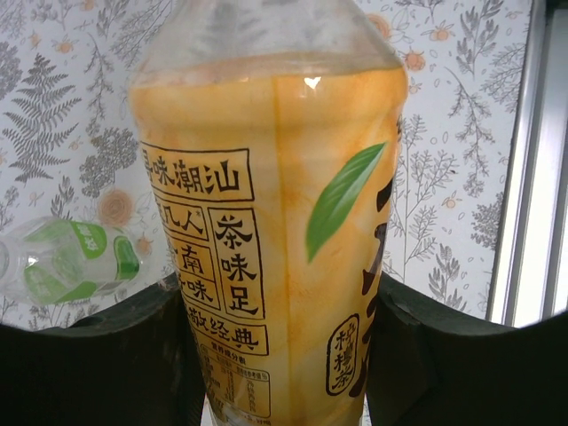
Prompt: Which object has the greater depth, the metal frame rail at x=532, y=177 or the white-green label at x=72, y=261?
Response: metal frame rail

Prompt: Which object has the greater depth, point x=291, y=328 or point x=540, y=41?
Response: point x=540, y=41

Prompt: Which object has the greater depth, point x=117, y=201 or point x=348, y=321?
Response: point x=117, y=201

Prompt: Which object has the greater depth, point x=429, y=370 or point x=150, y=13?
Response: point x=150, y=13

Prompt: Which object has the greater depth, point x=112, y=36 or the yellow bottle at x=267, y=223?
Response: point x=112, y=36

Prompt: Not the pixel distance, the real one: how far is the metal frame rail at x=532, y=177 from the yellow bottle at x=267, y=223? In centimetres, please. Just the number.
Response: 34.7

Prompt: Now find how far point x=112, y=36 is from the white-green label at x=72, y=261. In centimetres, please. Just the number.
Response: 28.5

